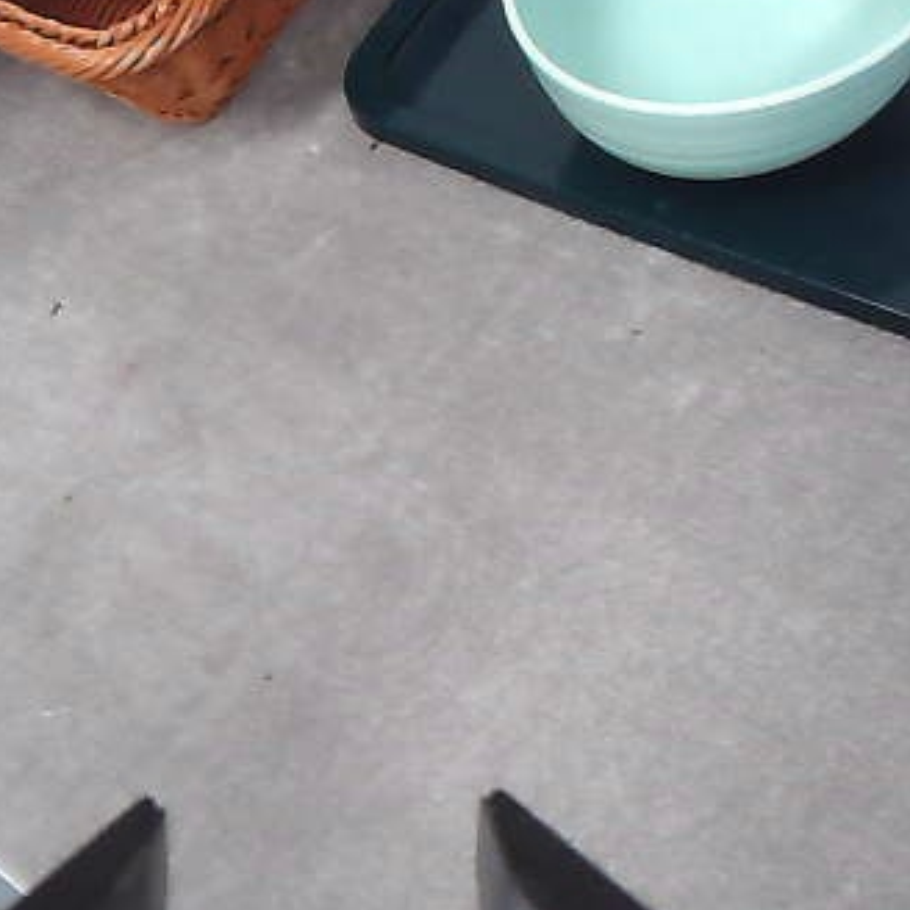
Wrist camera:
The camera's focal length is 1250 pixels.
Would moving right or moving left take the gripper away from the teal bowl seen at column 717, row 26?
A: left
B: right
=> A: left
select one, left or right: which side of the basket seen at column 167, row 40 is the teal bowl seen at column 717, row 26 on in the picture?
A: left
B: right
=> B: right
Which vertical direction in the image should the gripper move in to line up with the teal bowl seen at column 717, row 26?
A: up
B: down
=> A: up
